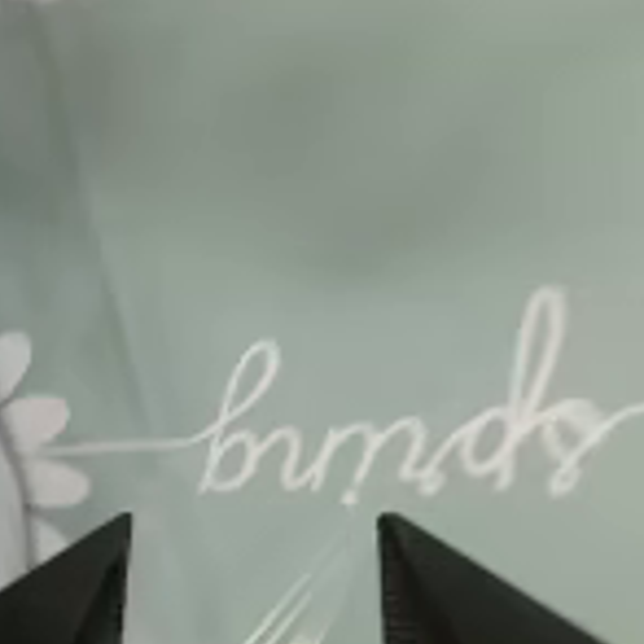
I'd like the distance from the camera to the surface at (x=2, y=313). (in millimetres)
271 mm
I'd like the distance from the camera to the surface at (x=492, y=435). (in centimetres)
23.0 cm
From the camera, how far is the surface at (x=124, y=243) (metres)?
0.252 m
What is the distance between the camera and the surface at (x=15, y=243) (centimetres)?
26.4 cm
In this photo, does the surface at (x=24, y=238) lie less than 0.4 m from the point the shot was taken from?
Yes
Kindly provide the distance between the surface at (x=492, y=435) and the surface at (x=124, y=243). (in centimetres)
10.2 cm
